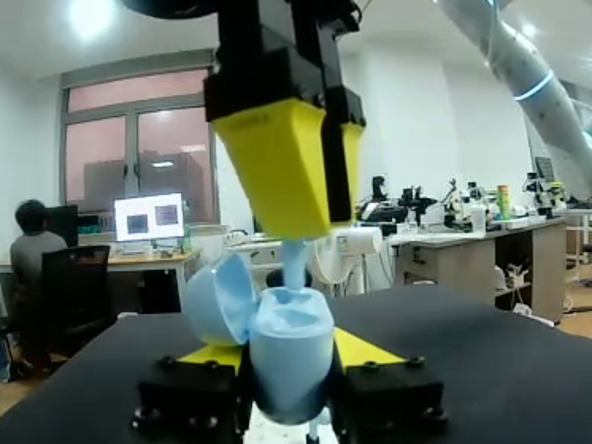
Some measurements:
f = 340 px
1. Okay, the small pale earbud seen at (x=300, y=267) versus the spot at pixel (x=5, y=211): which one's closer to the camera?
Should be the small pale earbud seen at (x=300, y=267).
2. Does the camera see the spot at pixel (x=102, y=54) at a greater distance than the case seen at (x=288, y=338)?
yes
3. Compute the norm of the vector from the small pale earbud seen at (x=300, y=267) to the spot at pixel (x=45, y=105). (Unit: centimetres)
They're about 374.3 cm apart.
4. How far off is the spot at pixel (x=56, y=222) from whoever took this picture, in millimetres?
About 2031 mm from the camera.
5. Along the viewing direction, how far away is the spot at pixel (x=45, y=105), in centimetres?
Looks like 255.6 cm.
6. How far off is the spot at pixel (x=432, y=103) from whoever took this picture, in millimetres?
The depth is 2845 mm.
